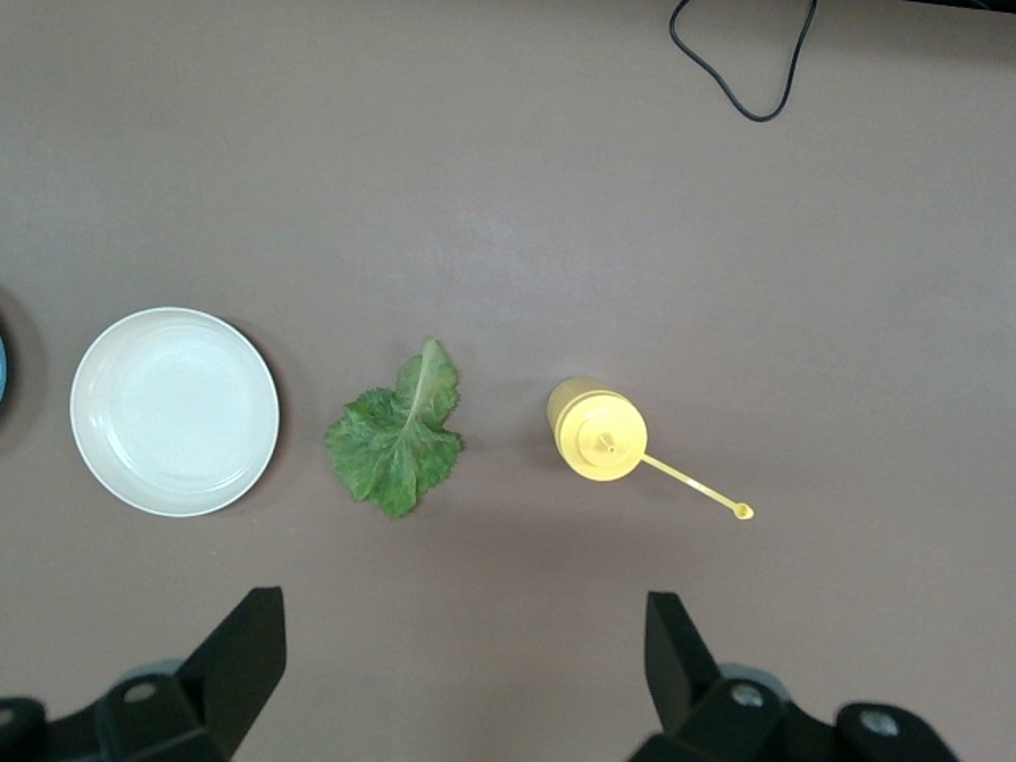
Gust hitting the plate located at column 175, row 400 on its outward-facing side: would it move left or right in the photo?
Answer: Right
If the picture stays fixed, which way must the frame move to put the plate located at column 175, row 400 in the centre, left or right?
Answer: Left
